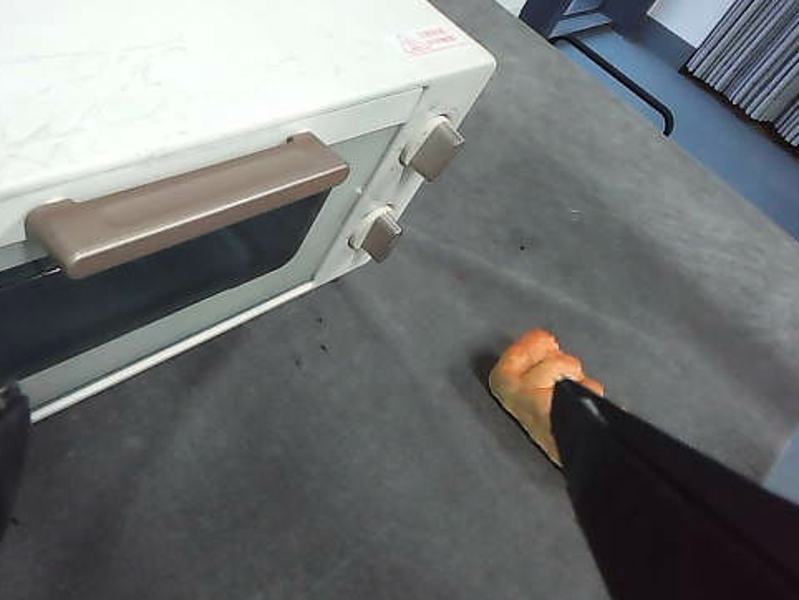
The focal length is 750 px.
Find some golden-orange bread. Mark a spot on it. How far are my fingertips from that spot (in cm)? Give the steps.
Where the fingertips would meet: at (298, 405), depth ≈ 12.3 cm
Golden-orange bread: at (537, 383), depth ≈ 49.7 cm
Ahead = object depth − fingertip depth = 49.7 − 12.3 = 37.4 cm
Right of the fingertips ≈ 16.0 cm
Down from the fingertips ≈ 7.5 cm
Total distance = √(ahead² + right² + down²) = √(37.4² + 16.0² + 7.5²) = 41.4 cm
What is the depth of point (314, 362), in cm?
49.1
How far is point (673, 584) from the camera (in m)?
0.09
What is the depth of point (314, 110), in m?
0.32
